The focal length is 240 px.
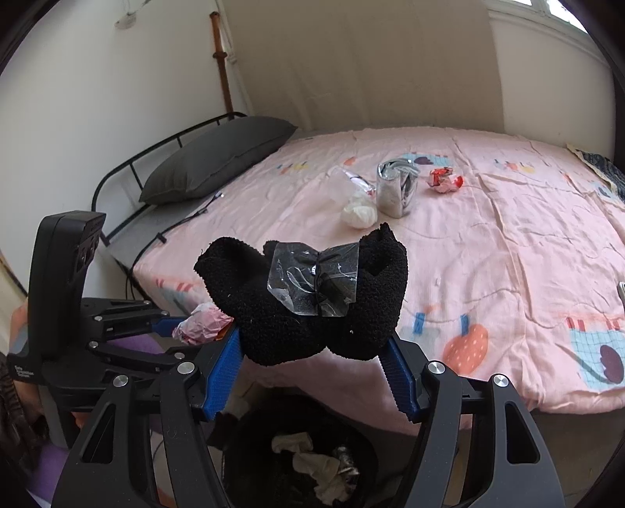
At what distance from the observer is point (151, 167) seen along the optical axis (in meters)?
0.76

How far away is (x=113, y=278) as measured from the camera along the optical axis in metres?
0.70

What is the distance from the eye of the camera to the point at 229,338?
0.313ft

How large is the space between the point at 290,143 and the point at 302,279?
0.91 m

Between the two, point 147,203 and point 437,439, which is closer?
point 437,439

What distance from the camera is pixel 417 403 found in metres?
0.06

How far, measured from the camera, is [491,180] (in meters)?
0.32

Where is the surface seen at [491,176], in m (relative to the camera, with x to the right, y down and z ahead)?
(0.346, -0.157, 0.333)

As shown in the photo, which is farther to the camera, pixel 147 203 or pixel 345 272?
pixel 147 203

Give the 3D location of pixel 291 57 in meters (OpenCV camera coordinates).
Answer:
(-0.069, -0.911, 0.794)

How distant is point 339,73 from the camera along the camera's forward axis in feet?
2.54

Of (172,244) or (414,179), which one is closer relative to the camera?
(414,179)

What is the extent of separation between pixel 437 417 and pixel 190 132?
3.787ft

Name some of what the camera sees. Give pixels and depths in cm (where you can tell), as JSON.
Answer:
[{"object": "grey pillow", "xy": [219, 156], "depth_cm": 63.6}, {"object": "black metal headboard", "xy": [135, 158], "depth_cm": 67.2}, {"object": "bin", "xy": [274, 469]}, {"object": "red wrapper", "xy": [445, 180], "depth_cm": 32.6}]

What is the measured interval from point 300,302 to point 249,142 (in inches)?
29.92

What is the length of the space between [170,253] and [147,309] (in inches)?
10.25

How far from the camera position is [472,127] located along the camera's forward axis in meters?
0.67

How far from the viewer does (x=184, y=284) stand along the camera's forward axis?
1.057 ft
